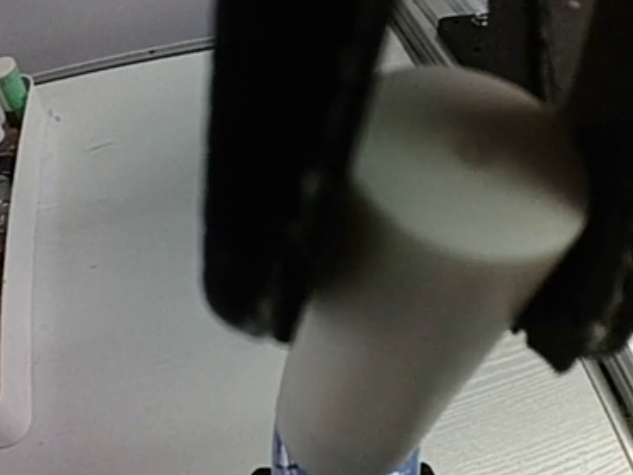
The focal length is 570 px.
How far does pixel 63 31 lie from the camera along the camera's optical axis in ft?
1.44

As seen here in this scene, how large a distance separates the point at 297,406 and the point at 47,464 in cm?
26.1

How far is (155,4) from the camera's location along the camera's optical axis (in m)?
0.45

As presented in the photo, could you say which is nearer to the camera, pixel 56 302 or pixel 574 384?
pixel 574 384

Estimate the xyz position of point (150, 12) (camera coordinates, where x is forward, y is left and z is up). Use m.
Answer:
(0.453, 0.144, 0.191)

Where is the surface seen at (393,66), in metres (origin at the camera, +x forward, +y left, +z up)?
(0.440, -0.061, 0.136)

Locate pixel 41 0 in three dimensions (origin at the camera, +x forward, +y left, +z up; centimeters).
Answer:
(41.1, 23.1, 19.2)

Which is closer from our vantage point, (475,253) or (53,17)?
(475,253)

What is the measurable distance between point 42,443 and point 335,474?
0.851 feet

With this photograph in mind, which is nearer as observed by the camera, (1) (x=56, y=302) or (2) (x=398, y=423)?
(2) (x=398, y=423)

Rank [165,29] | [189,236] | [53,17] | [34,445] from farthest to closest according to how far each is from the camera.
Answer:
[165,29] → [53,17] → [189,236] → [34,445]

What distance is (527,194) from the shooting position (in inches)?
1.39

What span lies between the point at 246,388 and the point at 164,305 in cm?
6.8

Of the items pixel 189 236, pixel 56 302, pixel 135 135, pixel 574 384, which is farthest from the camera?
pixel 135 135

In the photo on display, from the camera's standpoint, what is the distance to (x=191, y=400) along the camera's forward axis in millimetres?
280

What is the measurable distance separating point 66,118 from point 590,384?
0.40 metres

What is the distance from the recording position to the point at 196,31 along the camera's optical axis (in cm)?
48.0

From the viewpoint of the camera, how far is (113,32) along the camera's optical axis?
1.496 ft

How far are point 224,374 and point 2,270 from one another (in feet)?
0.45

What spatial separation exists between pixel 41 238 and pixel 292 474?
12.73 inches

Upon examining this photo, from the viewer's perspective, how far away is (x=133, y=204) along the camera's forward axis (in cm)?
35.4

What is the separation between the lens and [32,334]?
29.9 cm

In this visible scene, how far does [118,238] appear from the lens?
0.34 metres
